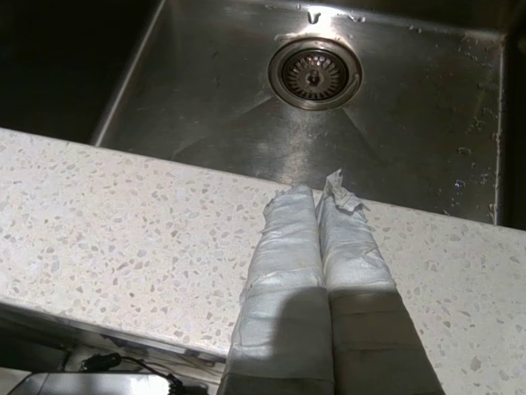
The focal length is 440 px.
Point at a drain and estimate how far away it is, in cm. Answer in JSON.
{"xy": [314, 73], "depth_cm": 54.5}
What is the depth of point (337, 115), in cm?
52.2
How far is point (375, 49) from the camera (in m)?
0.56
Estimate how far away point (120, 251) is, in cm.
21.2
